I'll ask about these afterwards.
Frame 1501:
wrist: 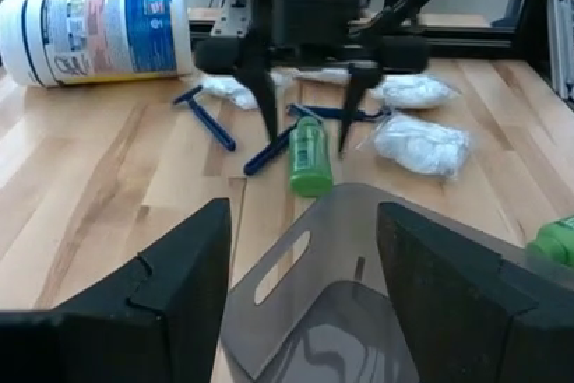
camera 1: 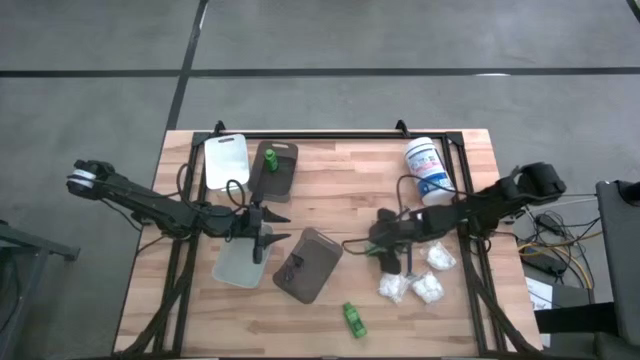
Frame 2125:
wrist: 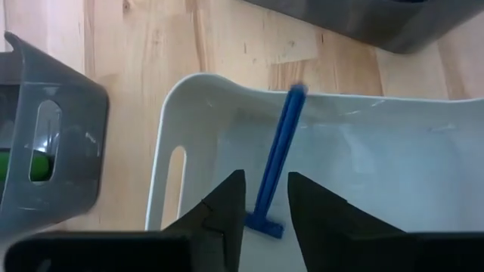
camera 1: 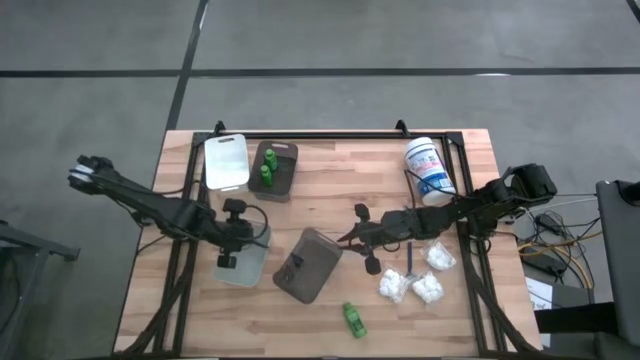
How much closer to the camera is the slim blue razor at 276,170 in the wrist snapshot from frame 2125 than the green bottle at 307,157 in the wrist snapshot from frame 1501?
0.246 m.

